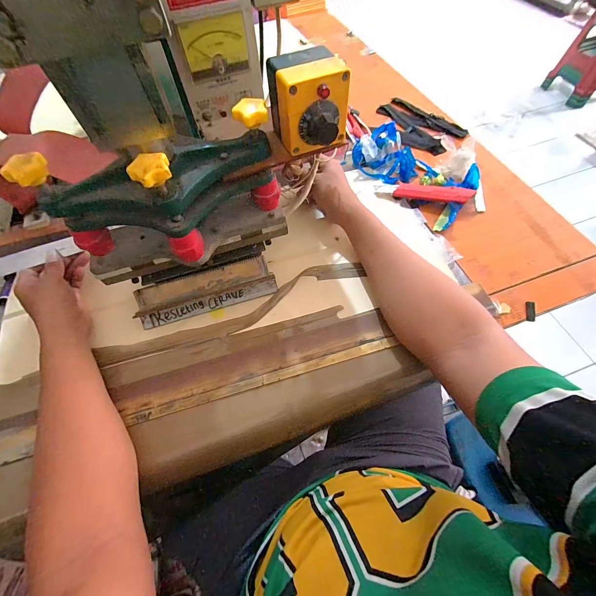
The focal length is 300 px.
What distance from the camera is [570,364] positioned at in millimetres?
1237

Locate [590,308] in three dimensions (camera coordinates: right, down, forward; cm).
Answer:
(118.4, 4.2, 119.6)

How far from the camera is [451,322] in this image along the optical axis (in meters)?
0.348

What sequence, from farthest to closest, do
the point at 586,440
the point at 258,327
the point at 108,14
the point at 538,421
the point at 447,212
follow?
the point at 447,212 > the point at 258,327 > the point at 538,421 > the point at 586,440 > the point at 108,14

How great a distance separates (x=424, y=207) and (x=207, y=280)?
406 millimetres

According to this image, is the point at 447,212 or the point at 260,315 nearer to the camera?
the point at 260,315

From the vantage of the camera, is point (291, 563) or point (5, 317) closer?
point (291, 563)

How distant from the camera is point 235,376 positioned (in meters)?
0.402

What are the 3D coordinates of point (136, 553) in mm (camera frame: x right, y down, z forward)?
(-158, 249, 288)

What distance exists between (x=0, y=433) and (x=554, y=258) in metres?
0.831

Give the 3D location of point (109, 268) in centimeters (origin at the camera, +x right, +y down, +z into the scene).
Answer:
(-24.6, -3.9, 38.7)

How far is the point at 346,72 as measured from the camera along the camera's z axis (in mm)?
295

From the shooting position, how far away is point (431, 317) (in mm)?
364

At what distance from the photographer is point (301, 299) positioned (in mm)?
455

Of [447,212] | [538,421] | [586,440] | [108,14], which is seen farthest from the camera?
[447,212]

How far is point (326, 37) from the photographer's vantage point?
0.922m

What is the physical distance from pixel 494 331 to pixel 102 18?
435 mm

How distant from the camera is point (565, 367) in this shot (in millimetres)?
1256

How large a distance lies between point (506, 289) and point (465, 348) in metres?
0.185

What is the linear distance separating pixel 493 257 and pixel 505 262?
0.059 feet

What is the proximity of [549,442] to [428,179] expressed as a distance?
0.468m

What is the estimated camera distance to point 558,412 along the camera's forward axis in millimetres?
243

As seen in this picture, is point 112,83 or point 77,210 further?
point 77,210
